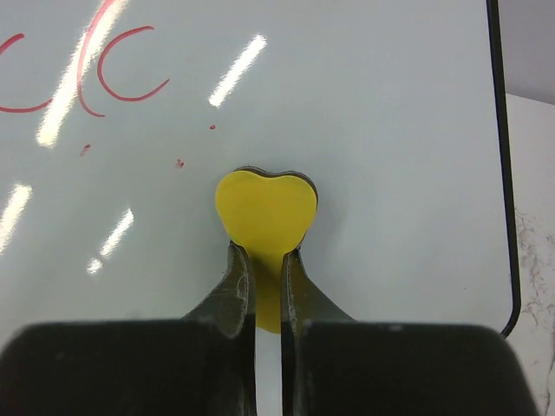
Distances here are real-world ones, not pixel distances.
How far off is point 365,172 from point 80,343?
0.144m

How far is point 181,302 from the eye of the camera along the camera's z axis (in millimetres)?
154

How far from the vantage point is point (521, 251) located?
0.817ft

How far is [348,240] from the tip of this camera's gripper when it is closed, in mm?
42

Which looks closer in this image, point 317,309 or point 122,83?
point 317,309

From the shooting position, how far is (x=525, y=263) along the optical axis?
245 millimetres

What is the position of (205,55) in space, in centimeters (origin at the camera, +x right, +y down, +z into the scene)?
(-2.7, -5.9, 13.0)

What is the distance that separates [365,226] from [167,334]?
145mm

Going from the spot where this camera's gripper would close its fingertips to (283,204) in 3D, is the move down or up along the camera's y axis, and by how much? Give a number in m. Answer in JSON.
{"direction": "up", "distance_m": 0.023}

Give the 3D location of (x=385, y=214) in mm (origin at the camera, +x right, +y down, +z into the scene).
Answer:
(55, 3, 169)

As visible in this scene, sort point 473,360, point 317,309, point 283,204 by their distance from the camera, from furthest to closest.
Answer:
point 283,204 > point 317,309 > point 473,360

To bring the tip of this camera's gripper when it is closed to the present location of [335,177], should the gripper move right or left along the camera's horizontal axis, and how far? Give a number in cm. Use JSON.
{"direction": "right", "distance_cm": 2.9}

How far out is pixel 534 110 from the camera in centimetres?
30.5

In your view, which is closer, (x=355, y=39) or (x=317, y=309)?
(x=317, y=309)

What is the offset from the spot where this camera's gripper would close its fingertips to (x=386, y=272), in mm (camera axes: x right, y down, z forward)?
(59, 12, 27)

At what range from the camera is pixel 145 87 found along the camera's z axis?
129mm

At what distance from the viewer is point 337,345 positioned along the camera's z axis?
3.3 centimetres

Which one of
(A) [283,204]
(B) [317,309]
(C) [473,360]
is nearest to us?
(C) [473,360]

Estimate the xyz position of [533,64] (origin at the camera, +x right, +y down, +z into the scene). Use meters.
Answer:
(0.224, -0.126, 0.292)

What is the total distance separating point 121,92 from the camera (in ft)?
0.418

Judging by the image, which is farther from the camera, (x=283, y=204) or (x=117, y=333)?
(x=283, y=204)

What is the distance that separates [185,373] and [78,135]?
124 millimetres

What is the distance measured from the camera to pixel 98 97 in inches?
4.96

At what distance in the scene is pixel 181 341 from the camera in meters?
0.034

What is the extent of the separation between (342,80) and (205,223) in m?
0.086

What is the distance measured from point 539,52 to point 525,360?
24.5 cm
